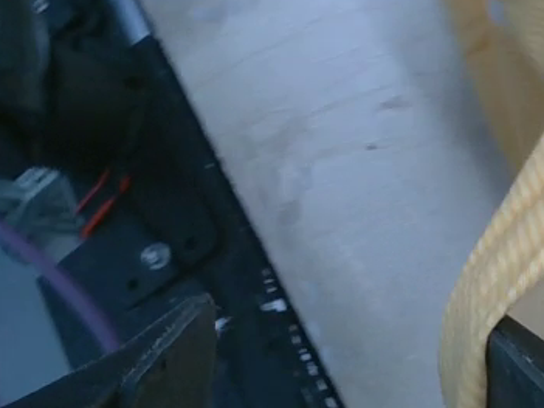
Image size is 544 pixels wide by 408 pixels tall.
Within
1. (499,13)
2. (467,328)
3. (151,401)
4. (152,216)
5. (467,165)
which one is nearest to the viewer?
(151,401)

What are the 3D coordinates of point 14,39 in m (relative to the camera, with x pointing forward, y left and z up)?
(0.266, 0.097, 0.063)

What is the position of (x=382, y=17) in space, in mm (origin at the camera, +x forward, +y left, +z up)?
(315, -53, 89)

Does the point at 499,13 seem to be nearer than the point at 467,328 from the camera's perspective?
No

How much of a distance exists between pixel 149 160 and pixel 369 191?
0.406 ft

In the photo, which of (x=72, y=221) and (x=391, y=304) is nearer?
(x=391, y=304)

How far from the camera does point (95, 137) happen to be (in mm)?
339

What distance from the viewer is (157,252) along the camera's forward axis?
0.35 metres

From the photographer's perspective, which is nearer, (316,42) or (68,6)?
(316,42)

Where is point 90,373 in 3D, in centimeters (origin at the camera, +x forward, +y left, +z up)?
(10.1, 2.6, -2.4)

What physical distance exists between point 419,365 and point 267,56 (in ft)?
0.55

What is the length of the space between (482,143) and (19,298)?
27.4 cm

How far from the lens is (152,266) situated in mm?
355

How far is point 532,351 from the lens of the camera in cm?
10.1

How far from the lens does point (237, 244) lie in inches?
13.27

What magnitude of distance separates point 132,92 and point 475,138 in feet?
0.59

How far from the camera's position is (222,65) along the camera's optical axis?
356mm

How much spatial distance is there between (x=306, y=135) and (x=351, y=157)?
2.7cm

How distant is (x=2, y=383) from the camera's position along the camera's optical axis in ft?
1.31

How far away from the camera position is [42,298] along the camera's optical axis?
0.39 meters

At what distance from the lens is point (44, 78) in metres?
0.29

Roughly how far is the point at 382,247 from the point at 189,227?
0.332ft

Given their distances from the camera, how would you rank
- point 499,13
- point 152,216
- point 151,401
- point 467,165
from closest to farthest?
point 151,401, point 499,13, point 467,165, point 152,216
